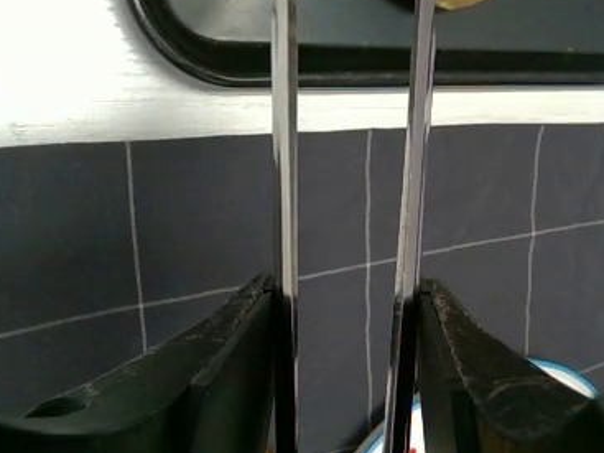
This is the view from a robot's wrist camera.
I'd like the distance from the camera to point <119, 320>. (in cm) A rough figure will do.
25

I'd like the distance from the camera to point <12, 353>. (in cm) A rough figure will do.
24

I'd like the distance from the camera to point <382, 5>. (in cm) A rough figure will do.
27

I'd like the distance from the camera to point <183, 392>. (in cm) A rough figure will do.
8

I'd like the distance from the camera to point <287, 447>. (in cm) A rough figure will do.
15

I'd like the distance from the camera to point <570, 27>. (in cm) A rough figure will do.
31

